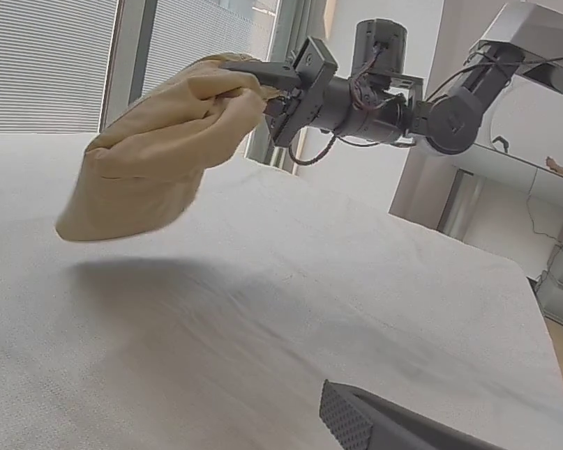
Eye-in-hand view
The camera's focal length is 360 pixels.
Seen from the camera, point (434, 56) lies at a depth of 189.2 cm.
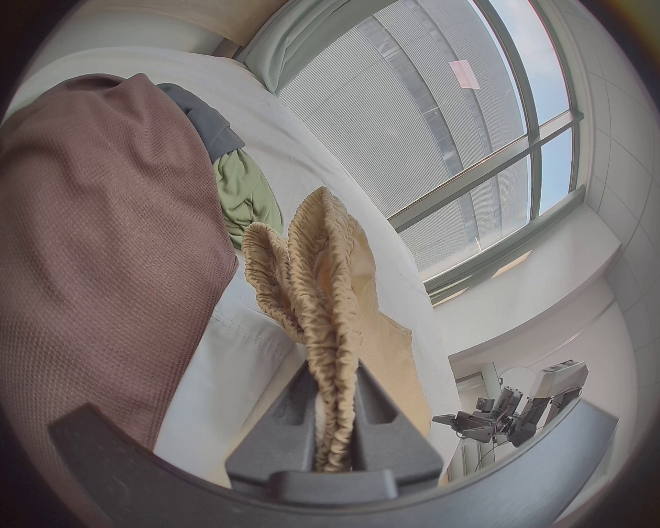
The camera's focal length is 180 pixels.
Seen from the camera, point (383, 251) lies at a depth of 67.4 cm.
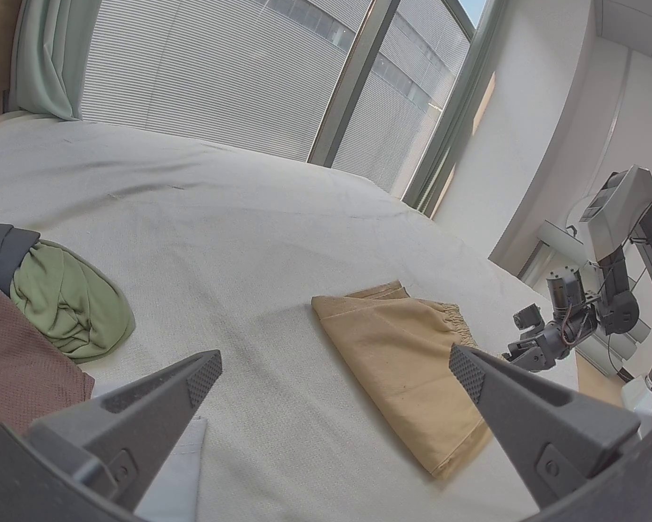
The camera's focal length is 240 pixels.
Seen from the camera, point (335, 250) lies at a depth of 51.0 cm.
